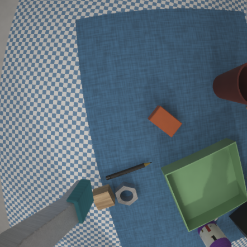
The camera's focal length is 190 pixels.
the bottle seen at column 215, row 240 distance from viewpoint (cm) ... 31
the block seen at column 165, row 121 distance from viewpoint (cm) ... 32
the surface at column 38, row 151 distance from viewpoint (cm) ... 36
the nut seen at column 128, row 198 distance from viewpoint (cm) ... 36
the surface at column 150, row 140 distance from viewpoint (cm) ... 35
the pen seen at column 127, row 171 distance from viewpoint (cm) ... 35
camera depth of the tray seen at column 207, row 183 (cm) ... 36
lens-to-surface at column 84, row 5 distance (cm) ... 32
